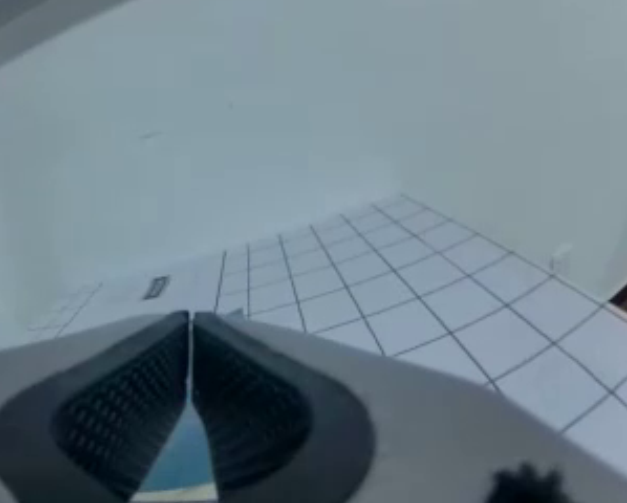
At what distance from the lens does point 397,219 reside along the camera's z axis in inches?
23.51

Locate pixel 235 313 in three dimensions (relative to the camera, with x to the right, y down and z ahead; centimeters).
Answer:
(-10.4, 8.9, 45.0)

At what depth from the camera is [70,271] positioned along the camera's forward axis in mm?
612

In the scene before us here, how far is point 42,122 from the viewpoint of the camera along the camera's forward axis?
460mm

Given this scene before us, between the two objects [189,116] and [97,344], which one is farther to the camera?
[189,116]

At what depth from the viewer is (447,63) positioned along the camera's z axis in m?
0.616

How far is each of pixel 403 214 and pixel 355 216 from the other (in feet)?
0.306

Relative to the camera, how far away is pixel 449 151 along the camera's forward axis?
2.269 feet

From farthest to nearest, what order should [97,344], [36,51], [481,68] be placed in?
[481,68] > [36,51] > [97,344]

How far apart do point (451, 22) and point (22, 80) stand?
3.152ft

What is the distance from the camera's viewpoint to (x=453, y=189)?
28.67 inches

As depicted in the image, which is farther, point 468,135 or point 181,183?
point 468,135

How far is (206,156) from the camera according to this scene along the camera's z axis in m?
0.575

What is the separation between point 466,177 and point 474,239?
31.9 centimetres

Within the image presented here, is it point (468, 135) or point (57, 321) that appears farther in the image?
point (468, 135)

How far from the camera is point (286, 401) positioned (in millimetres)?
79

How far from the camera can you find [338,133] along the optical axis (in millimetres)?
618

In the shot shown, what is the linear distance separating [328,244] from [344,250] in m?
0.044

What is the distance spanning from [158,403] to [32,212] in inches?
29.07

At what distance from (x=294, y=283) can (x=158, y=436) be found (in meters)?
0.401

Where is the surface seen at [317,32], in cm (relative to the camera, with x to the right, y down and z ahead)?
(3.4, -41.0, 53.0)

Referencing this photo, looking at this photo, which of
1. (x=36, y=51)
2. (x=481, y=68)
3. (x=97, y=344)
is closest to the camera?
(x=97, y=344)

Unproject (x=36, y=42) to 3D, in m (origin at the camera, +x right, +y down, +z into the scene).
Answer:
(-0.554, -0.413, 0.383)
